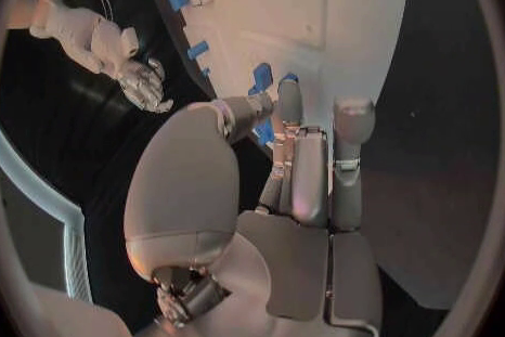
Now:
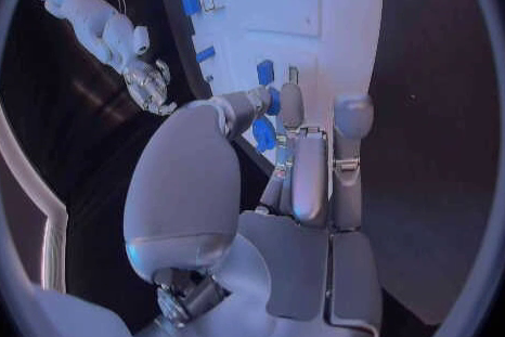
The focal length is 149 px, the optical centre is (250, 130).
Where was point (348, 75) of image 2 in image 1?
[353, 90]
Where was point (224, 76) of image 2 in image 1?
[221, 70]
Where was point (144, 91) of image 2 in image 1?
[139, 93]
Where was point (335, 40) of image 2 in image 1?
[340, 52]
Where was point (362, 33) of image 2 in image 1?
[372, 49]
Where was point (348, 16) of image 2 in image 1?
[357, 29]
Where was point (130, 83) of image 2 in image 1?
[125, 87]
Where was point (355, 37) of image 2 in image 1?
[364, 53]
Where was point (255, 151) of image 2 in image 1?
[257, 138]
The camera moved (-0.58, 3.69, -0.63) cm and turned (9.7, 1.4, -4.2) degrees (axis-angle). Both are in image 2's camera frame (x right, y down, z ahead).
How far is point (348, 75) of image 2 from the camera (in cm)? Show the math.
Same point in image 1: (353, 90)
Lens distortion: too large to triangulate
Depth by eye ~ 11.2 cm
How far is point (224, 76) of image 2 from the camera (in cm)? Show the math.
Same point in image 1: (221, 70)
Lens distortion: too large to triangulate
Depth by eye ~ 28.7 cm
